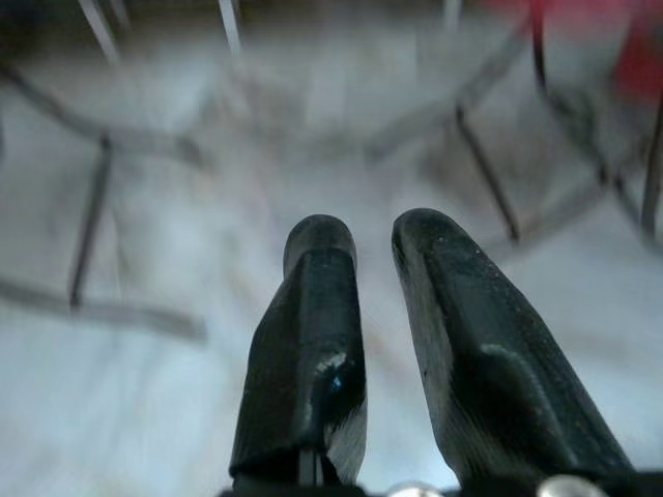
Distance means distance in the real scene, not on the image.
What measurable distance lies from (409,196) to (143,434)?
0.74 m

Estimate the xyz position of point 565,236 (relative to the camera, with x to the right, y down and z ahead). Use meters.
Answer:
(0.527, -0.011, 0.917)

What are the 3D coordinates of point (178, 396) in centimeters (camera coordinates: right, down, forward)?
(-28.3, 29.2, 78.2)

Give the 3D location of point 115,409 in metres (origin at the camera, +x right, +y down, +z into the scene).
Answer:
(-0.402, 0.317, 0.780)

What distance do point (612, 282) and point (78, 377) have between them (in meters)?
1.11

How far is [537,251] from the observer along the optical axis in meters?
0.90

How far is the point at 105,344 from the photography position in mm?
840

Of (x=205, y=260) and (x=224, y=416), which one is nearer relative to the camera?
(x=224, y=416)

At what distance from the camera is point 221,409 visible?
76.4 centimetres

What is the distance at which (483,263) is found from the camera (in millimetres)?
73

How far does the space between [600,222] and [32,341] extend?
125.5 centimetres

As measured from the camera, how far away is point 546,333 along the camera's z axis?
0.08 metres

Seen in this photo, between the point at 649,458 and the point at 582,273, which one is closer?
the point at 649,458

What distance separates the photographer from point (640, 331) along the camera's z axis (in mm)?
821

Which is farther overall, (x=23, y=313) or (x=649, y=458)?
(x=23, y=313)

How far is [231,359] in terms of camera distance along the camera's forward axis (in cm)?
80.9

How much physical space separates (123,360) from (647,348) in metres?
1.04

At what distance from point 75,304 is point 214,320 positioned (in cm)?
26.3

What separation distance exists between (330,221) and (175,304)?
840 mm

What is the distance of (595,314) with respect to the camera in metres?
0.84

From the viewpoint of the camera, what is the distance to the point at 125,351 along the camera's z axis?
32.69 inches
